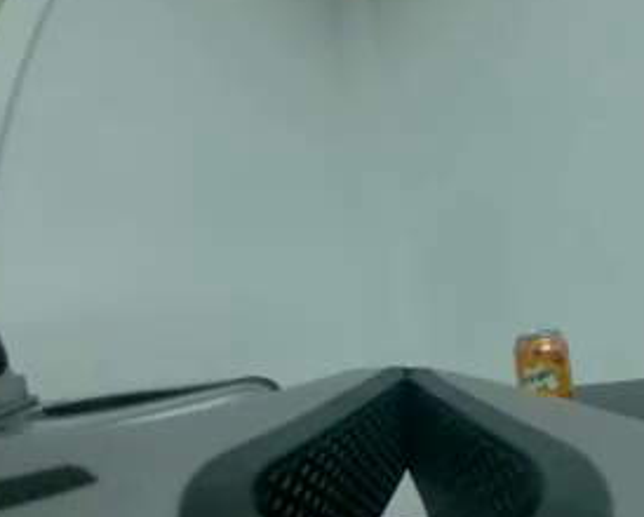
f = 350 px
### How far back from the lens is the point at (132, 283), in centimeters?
73.9

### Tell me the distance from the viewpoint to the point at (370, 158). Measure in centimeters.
107.9

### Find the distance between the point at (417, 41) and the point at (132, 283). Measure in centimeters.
105.7

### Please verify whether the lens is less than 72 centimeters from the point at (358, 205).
no

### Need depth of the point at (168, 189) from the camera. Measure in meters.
0.799

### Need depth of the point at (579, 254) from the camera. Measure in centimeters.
64.2

